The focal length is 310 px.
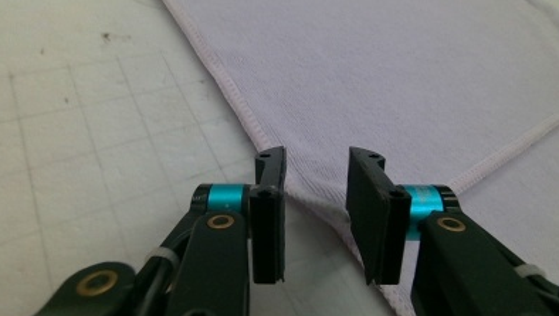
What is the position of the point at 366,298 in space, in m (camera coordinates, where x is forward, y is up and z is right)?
(0.106, -0.049, 0.030)

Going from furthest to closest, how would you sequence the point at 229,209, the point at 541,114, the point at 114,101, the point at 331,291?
the point at 541,114 > the point at 114,101 > the point at 331,291 > the point at 229,209

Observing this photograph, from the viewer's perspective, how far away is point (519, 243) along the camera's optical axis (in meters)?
0.133

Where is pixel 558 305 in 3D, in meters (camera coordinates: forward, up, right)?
(0.051, -0.025, 0.047)

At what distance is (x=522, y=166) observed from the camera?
0.541ft

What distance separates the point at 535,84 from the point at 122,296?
0.282 m

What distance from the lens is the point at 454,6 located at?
0.861 feet

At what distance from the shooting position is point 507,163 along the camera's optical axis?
163mm

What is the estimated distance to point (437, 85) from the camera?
186 millimetres

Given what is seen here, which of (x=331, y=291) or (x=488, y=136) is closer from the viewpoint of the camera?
(x=331, y=291)

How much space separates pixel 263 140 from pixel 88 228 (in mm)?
66

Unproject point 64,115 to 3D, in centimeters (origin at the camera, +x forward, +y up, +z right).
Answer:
(12.0, 1.6, -8.3)

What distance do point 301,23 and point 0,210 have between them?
16.9cm

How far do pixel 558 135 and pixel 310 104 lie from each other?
0.168 metres

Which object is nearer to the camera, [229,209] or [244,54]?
[229,209]

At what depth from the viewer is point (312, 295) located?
10.2cm

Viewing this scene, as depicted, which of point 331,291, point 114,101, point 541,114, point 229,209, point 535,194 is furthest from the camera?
point 541,114

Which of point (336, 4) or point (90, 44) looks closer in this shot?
point (90, 44)

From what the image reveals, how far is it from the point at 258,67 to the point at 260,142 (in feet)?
0.180

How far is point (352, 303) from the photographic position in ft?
0.340

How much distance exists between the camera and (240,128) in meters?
0.134

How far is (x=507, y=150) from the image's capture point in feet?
0.553

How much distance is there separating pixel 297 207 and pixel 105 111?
0.086m
